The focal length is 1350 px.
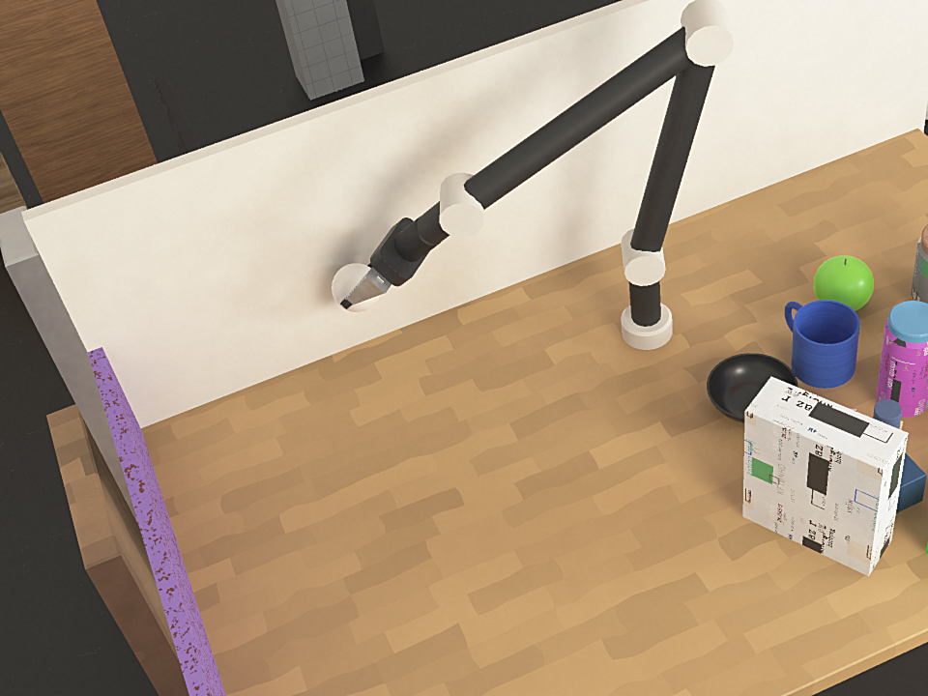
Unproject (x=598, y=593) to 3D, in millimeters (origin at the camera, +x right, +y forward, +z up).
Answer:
(161, 1621, -293)

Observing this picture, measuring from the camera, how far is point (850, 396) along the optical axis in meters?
1.777

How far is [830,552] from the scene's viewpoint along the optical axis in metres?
1.602

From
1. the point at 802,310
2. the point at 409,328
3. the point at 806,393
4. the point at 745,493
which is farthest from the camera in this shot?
the point at 409,328

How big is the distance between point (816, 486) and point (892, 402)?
14.7 centimetres

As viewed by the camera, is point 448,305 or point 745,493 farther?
point 448,305

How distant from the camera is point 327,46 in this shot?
12.574ft

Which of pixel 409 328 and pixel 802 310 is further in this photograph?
pixel 409 328

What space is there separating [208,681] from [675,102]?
2.779 ft

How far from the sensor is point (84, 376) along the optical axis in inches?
84.34

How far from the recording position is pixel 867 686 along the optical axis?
2432 mm

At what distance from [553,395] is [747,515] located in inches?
12.81

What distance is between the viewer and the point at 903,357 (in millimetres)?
1660

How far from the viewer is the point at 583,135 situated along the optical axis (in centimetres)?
159.0

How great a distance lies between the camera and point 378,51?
403.7 centimetres

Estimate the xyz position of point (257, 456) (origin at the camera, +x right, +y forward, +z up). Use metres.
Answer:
(-0.281, 1.845, -0.148)

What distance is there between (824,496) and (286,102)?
8.916ft
